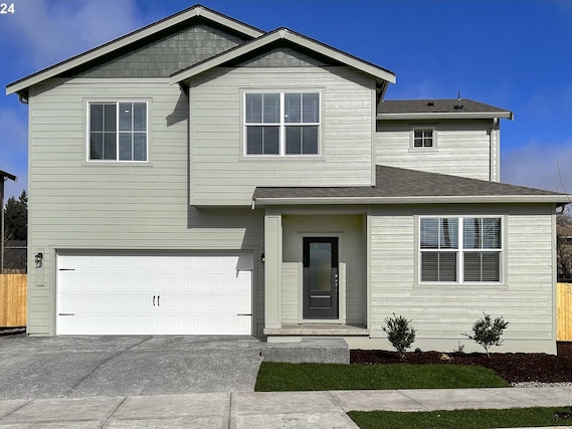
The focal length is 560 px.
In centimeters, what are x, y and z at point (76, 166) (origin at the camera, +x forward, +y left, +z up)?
(1317, 491, 113)

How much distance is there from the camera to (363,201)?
11565 mm

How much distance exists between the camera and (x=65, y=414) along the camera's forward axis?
7375mm

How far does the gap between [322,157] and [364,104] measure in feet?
4.96

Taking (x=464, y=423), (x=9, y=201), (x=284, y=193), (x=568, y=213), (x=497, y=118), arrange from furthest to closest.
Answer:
1. (x=9, y=201)
2. (x=497, y=118)
3. (x=284, y=193)
4. (x=568, y=213)
5. (x=464, y=423)

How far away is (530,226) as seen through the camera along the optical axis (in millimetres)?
11568

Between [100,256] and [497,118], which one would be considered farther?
[497,118]

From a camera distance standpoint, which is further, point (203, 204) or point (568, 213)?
point (203, 204)

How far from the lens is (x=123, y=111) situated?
1326 centimetres

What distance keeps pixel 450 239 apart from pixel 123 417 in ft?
24.3

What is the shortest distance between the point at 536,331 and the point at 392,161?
7.31 meters

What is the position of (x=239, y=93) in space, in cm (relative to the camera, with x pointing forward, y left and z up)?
(1258, 104, 271)

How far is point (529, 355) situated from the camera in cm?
1109

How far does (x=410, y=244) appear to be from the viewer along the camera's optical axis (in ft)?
38.4

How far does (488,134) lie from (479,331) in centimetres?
829

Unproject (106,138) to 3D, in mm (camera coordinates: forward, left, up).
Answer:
(13207, 4234, 1798)

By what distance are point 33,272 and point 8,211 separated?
1724 inches

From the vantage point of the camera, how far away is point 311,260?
12777mm

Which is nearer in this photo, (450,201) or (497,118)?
(450,201)

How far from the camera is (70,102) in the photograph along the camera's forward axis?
43.6 ft

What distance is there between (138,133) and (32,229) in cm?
338

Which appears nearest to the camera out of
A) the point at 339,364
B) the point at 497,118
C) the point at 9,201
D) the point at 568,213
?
the point at 568,213

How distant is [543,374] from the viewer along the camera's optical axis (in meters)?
9.57
